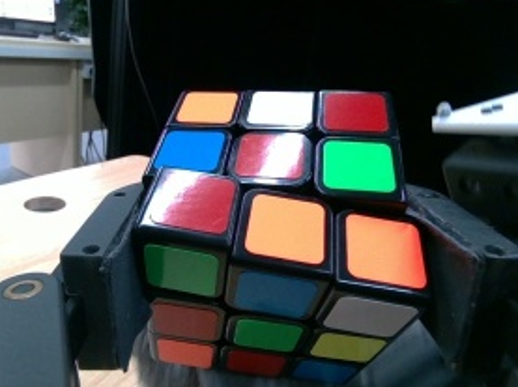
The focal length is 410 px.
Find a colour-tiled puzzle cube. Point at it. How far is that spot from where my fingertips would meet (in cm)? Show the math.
Where the fingertips would meet: pixel (264, 232), depth ≈ 11.4 cm
Colour-tiled puzzle cube: pixel (277, 243), depth ≈ 8.2 cm
Ahead = object depth - fingertip depth = 8.2 - 11.4 = -3.2 cm
Right of the fingertips ≈ 0.0 cm
Down from the fingertips ≈ 0.0 cm
Distance = √(ahead² + right² + down²) = √((-3.2)² + 0.0² + 0.0²) = 3.2 cm
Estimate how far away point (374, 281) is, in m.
0.080
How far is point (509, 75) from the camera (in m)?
0.974
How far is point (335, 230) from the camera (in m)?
0.086
